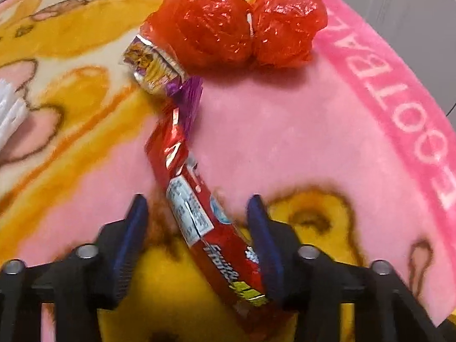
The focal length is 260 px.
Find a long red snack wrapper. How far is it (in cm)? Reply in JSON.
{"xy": [229, 264], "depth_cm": 9.0}
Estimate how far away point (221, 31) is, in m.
0.146
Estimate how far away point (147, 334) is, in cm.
8.7
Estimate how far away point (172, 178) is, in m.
0.109
